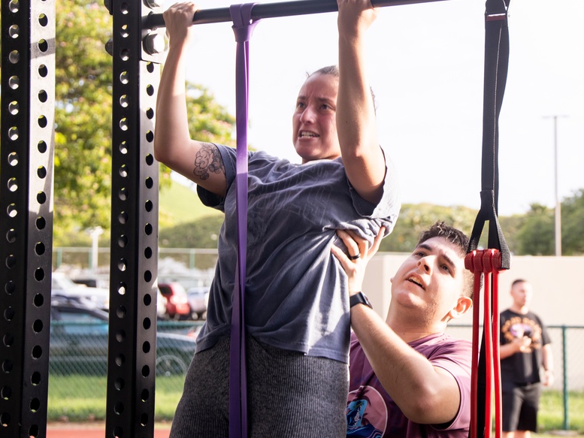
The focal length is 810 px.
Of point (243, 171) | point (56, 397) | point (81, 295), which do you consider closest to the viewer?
point (243, 171)

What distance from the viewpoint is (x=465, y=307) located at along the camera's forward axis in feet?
7.12

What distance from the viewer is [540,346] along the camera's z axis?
20.3 ft

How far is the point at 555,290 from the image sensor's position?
39.2ft

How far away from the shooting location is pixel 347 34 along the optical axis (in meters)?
1.54

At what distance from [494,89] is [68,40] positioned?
1010 centimetres

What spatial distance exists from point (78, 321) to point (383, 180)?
8835 millimetres

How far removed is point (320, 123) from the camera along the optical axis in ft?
6.05

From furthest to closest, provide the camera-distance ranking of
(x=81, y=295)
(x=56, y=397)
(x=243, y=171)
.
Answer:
(x=81, y=295) > (x=56, y=397) > (x=243, y=171)

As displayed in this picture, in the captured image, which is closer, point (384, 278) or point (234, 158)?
point (234, 158)

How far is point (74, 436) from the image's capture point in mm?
8288

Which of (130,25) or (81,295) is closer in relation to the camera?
(130,25)

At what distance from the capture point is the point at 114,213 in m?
1.76

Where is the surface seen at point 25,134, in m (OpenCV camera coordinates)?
(-0.55, -0.18, 1.69)

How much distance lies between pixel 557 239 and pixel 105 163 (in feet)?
63.4

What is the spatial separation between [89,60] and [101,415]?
4674 mm

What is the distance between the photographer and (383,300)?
35.3 feet

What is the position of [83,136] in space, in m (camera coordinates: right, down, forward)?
(-2.77, -1.10, 10.78)

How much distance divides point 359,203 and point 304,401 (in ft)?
1.40

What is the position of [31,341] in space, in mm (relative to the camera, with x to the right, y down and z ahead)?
(-537, 253, 1686)

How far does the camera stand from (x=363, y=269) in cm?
180

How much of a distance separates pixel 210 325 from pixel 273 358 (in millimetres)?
203
